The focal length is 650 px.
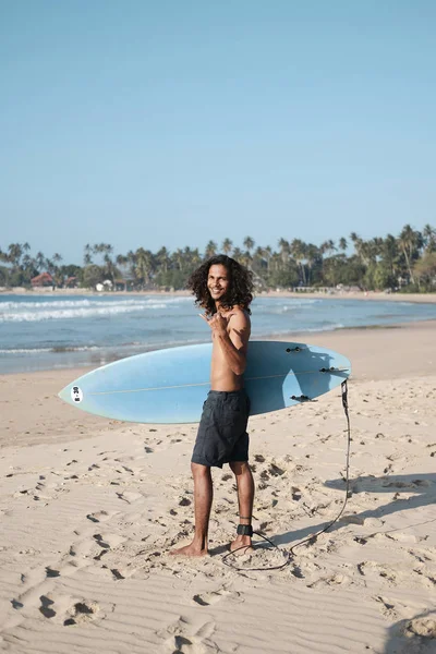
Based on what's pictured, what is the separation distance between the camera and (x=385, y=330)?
23172 millimetres

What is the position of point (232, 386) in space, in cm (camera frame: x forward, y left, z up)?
(340, -8, -31)

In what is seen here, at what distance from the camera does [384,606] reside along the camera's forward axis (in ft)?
9.36

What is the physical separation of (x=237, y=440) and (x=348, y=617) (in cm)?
102

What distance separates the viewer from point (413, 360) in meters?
14.0

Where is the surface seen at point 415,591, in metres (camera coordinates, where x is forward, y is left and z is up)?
(2.99, -0.91, -1.22)

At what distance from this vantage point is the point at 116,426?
7.52 meters

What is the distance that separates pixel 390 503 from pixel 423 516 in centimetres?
32

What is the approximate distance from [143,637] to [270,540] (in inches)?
49.3

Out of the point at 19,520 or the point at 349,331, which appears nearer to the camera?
the point at 19,520

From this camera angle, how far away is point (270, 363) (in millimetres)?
4184

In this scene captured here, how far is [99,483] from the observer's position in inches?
190

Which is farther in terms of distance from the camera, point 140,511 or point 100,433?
point 100,433

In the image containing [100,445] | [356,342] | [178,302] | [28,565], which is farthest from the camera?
[178,302]

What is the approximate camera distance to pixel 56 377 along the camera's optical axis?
38.5 feet

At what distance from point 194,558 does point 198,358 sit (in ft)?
4.68

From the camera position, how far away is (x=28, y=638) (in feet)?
8.52

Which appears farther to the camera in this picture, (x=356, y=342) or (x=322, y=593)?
(x=356, y=342)

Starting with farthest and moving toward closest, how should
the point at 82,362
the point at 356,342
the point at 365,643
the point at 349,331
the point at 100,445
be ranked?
1. the point at 349,331
2. the point at 356,342
3. the point at 82,362
4. the point at 100,445
5. the point at 365,643

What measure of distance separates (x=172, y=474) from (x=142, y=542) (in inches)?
55.6

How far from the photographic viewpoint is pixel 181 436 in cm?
652

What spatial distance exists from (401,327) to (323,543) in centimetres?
2238

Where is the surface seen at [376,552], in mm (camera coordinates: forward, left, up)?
(3486, -854, -1212)
